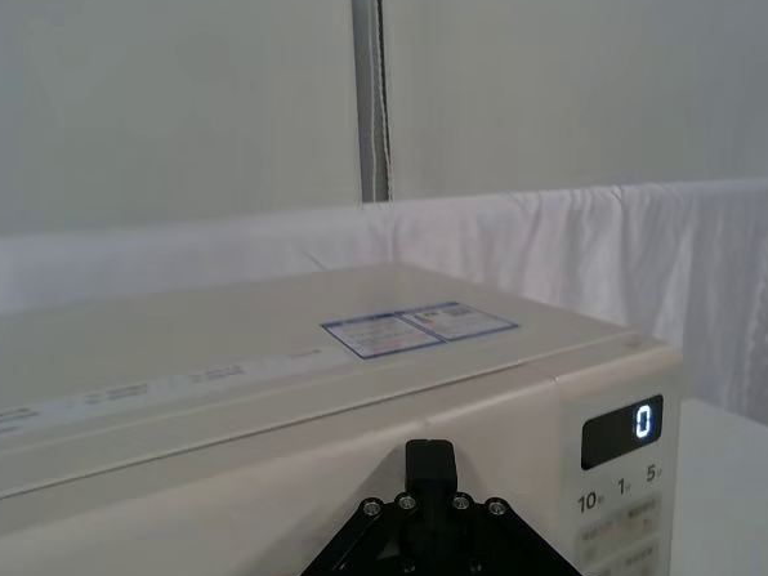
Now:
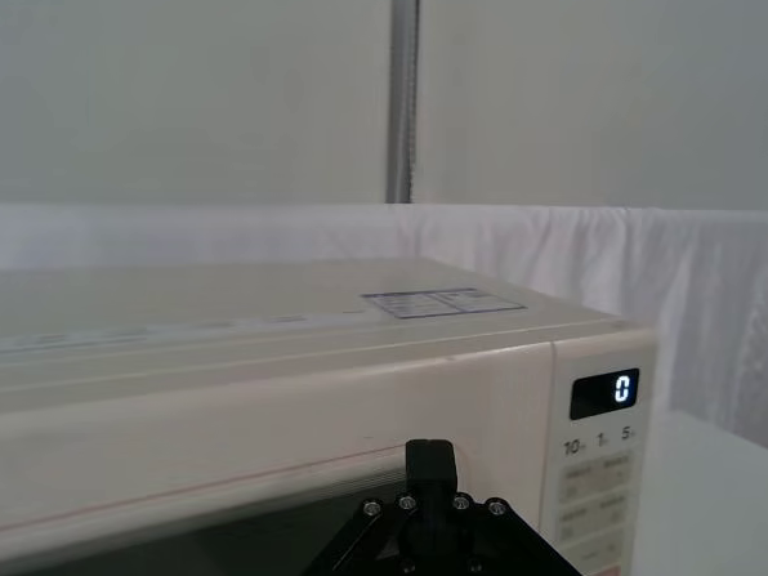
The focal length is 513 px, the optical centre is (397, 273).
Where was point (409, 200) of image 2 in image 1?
[386, 195]
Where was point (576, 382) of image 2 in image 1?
[587, 423]
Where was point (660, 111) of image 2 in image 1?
[647, 79]
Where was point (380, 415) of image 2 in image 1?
[333, 510]
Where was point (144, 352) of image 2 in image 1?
[13, 451]
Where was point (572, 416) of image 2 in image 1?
[586, 465]
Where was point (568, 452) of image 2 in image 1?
[584, 509]
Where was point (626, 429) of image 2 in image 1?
[651, 469]
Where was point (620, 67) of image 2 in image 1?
[602, 35]
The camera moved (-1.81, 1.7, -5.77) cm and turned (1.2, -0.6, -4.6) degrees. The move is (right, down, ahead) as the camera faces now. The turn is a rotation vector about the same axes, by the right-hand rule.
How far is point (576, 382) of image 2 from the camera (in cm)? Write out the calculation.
In image 1: (587, 423)
Lens distortion: small
With the camera's turn undone = (587, 423) rotated by (-1.2, 0.6, 4.6) degrees = (581, 451)
Parallax in y = 451 − 382 = 69 px
Pixels from centre = 451 − 273 = 178 px
Depth = (focal length × move down − pixels from centre × move ahead) / parallax = (513 × 1.7 − 178 × (-5.77)) / 69 = (872.1 − (-1027.06)) / 69 = 1899.16 / 69 = 27.5 cm
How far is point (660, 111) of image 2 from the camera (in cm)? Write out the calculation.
In image 1: (647, 79)
Lens distortion: small
With the camera's turn undone = (647, 79) rotated by (-1.2, 0.6, 4.6) degrees = (666, 111)
Parallax in x = 666 − 660 = 6 px, too small to triangulate
Depth ≈ 101.9 cm
